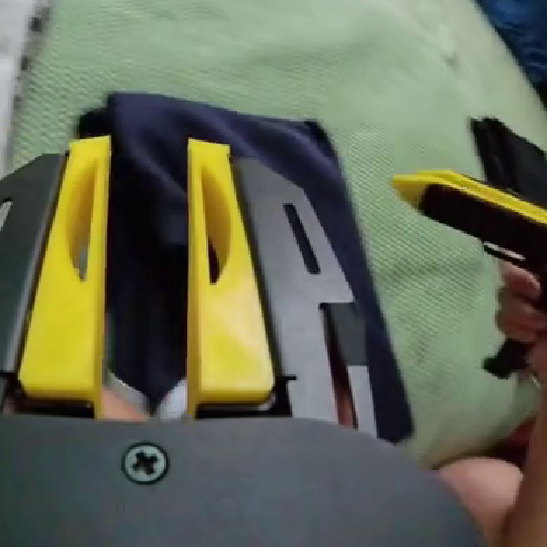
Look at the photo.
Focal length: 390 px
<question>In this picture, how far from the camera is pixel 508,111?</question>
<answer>approximately 31.8 inches</answer>
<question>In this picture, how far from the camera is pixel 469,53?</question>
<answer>approximately 31.2 inches</answer>
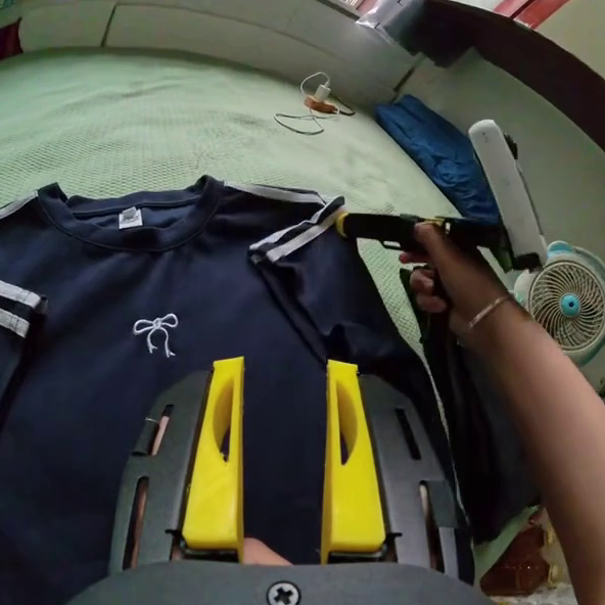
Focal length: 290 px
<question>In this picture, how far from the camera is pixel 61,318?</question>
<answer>approximately 7.3 inches</answer>
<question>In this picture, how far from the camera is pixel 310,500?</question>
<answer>approximately 7.7 inches</answer>
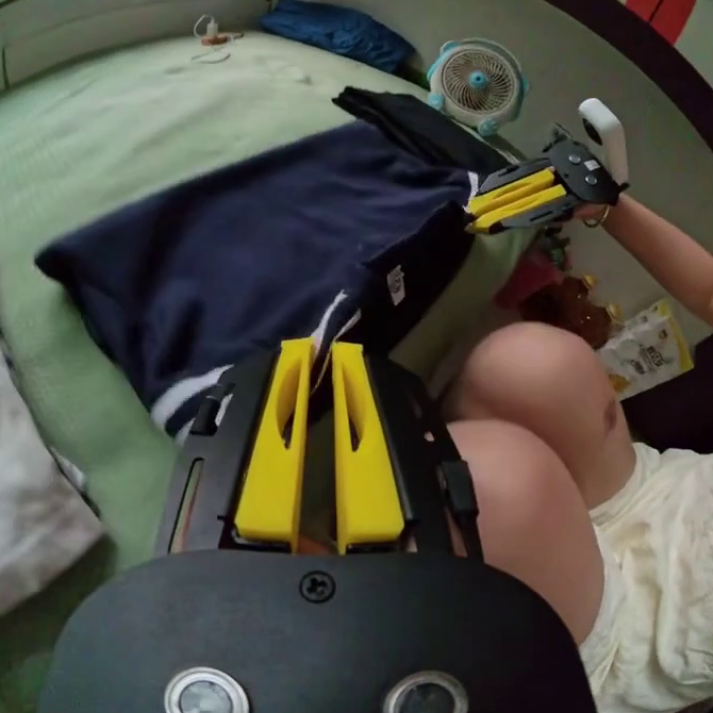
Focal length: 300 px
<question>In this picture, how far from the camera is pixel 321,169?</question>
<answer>approximately 14.6 inches</answer>
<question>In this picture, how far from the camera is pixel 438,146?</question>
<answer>approximately 17.8 inches</answer>
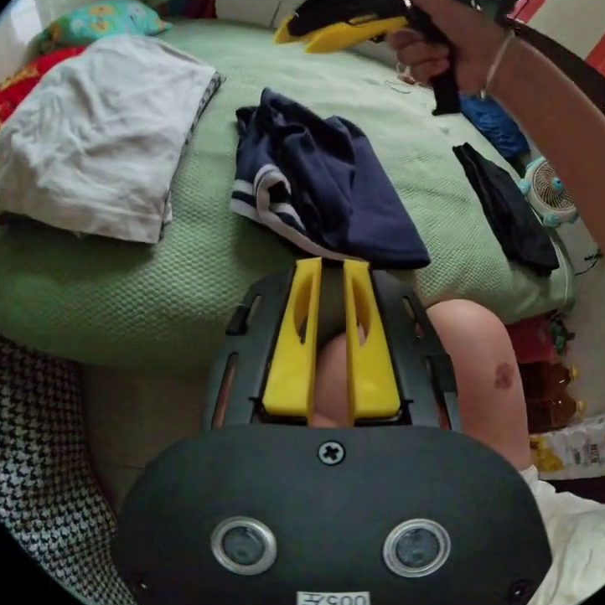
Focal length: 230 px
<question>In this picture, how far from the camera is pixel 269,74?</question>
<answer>approximately 16.5 inches</answer>
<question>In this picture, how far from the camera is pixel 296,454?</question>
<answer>approximately 2.0 inches</answer>
